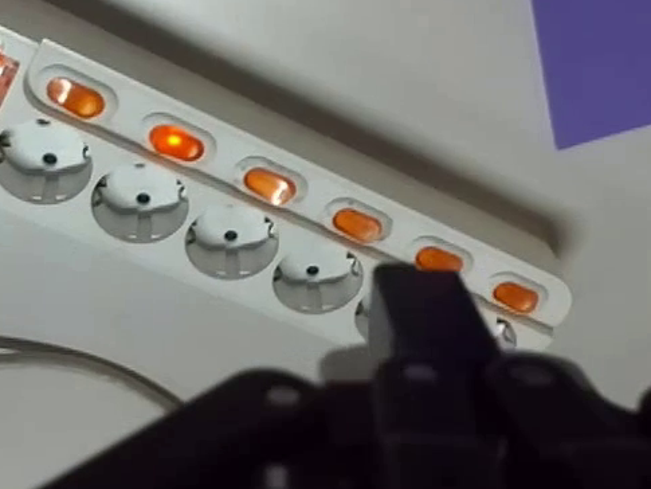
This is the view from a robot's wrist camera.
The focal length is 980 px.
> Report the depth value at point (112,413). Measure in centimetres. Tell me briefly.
Roughly 51.4 cm from the viewpoint.
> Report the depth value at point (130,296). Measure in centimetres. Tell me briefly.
Roughly 46.6 cm from the viewpoint.
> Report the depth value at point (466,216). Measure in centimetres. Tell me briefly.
Roughly 43.7 cm from the viewpoint.
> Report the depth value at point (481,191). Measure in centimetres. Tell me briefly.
Roughly 45.4 cm from the viewpoint.
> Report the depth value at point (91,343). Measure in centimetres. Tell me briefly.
Roughly 48.4 cm from the viewpoint.
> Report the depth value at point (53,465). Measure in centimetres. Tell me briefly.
Roughly 53.5 cm from the viewpoint.
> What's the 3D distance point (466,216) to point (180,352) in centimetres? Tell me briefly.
Close to 16.1 cm.
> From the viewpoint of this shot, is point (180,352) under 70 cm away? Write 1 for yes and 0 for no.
1
